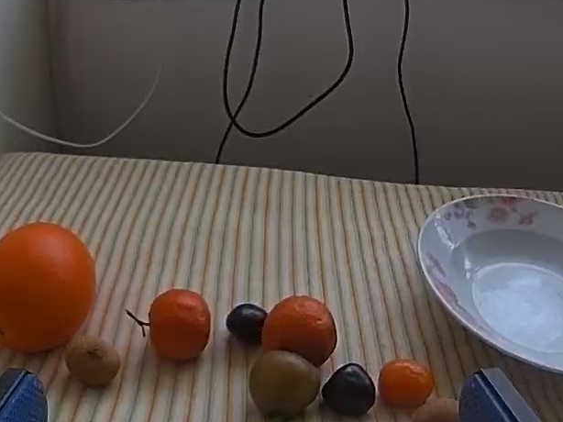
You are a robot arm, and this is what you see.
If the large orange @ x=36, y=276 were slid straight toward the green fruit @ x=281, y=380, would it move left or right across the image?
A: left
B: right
B
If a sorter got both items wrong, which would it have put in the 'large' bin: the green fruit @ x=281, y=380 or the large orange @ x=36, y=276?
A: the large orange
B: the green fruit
B
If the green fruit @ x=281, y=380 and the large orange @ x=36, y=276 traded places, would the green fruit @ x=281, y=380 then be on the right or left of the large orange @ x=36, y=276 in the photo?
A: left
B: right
A
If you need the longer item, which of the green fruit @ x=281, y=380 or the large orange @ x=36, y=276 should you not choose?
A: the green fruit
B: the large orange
A
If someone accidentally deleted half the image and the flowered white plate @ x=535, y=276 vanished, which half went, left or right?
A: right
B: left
A
